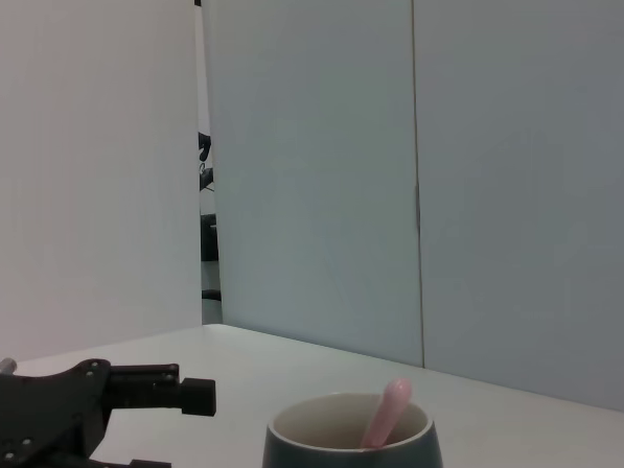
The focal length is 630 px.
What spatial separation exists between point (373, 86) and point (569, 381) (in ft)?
1.199

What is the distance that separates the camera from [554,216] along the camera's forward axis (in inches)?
22.11

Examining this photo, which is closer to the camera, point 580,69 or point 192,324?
point 580,69

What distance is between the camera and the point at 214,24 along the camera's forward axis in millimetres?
920

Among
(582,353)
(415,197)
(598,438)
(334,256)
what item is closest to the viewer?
(598,438)

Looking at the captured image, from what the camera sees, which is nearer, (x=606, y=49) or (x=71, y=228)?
(x=606, y=49)

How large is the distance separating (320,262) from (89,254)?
11.91 inches

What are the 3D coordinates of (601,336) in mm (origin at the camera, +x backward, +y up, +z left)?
(-542, -88, -248)

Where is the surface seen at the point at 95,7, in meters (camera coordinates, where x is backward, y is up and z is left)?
(-0.827, 0.291, 0.278)

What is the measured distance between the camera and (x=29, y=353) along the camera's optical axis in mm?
792

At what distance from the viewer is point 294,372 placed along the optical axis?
0.693m

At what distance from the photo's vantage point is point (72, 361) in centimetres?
77.9

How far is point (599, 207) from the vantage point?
1.744ft

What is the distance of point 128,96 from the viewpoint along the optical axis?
0.863 metres

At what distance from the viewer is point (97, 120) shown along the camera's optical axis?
83.5 cm

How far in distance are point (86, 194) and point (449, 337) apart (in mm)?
493

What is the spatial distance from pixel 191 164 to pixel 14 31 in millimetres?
283
